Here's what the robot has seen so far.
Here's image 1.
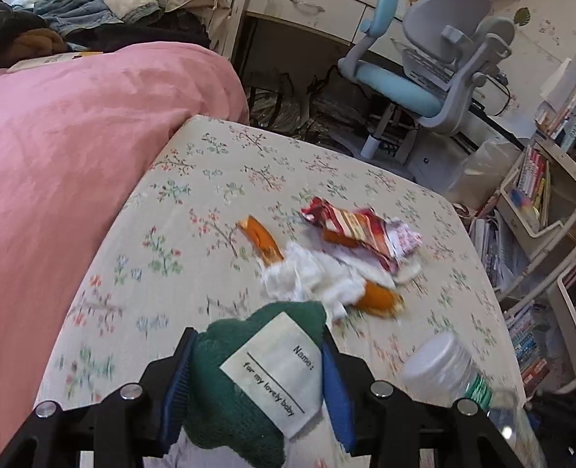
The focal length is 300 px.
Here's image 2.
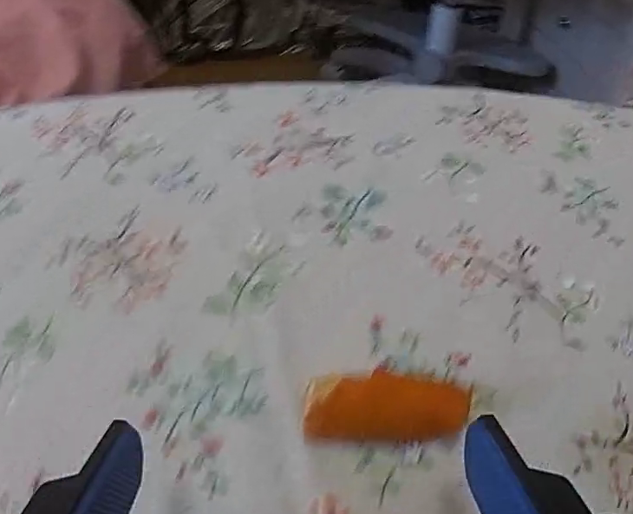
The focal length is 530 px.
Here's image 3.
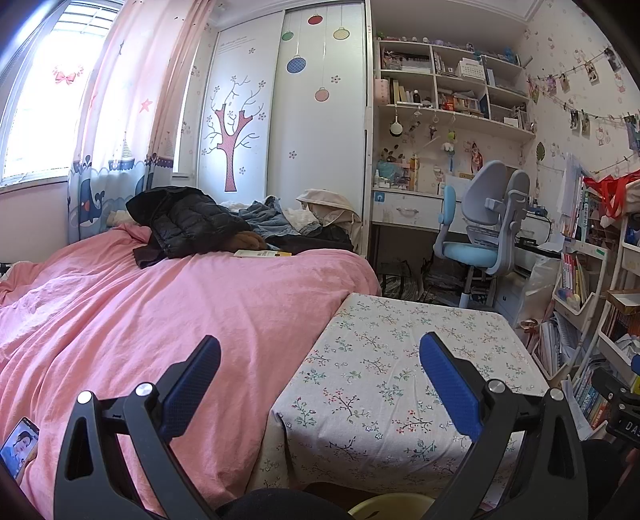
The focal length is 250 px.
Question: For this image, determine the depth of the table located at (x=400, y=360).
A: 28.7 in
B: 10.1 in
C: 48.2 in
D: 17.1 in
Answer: D

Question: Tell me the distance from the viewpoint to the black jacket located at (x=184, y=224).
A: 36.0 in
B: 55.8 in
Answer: A

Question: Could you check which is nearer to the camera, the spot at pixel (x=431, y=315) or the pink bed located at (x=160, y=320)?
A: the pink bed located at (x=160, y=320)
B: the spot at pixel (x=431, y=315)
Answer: A

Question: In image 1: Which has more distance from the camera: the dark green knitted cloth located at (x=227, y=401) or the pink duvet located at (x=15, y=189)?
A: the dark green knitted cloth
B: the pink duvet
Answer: B

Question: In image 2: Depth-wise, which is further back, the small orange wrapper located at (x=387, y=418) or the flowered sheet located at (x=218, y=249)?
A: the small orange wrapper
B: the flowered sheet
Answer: B

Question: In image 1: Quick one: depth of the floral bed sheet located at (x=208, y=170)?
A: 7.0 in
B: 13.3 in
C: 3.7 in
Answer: B

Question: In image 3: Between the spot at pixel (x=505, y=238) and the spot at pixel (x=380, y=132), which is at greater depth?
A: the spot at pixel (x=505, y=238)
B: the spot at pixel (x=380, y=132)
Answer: B

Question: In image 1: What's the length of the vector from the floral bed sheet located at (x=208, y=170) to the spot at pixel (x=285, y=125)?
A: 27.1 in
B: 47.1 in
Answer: B

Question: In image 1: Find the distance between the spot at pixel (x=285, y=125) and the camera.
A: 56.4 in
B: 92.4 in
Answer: A

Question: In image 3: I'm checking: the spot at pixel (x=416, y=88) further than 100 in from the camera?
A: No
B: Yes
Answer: A

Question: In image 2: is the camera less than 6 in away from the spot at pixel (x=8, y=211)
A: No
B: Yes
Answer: A

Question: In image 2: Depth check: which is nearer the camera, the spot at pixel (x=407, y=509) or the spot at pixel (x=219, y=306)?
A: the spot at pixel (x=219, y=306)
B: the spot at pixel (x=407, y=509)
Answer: B

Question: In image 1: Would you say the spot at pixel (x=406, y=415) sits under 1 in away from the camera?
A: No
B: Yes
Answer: A

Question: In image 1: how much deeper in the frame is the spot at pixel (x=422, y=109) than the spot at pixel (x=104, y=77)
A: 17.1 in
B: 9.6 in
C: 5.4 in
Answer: A

